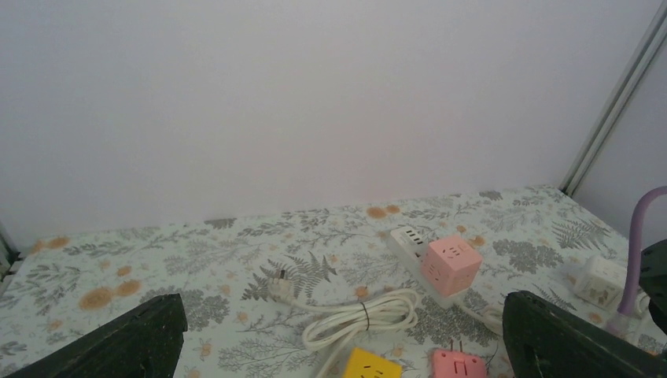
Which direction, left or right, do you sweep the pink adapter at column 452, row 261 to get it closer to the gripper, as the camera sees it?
Left

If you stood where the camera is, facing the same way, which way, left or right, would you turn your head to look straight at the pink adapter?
Right

